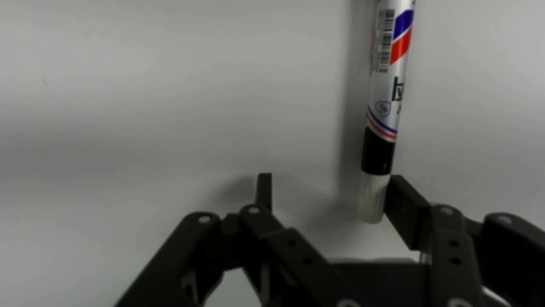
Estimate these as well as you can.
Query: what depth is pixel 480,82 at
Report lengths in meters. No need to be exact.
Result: Pixel 480,82 sits about 0.15 meters away.
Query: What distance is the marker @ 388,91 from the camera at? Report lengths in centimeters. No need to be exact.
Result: Depth: 14 centimeters.
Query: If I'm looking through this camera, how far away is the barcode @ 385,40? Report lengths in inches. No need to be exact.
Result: Somewhere near 5 inches.
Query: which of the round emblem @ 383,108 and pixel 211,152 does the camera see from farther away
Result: Pixel 211,152 is further.
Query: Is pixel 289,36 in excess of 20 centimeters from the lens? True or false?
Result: False.
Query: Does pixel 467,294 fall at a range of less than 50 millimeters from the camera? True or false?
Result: False.
